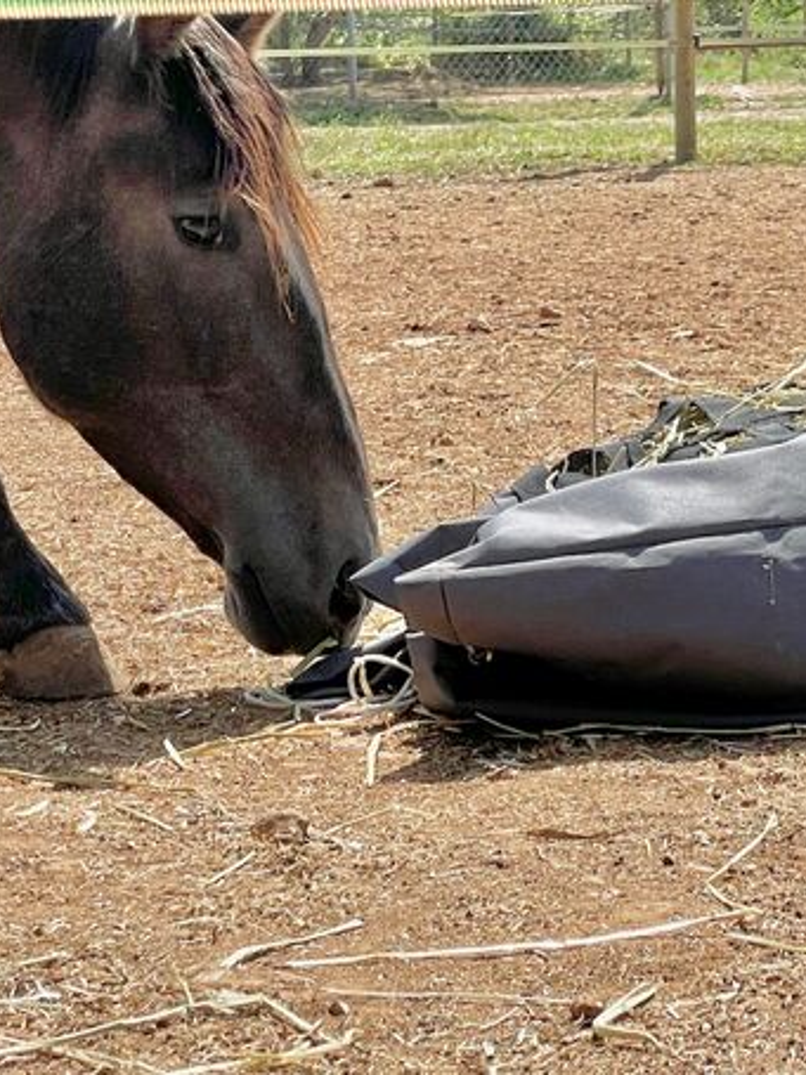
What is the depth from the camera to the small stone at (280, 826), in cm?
299.6
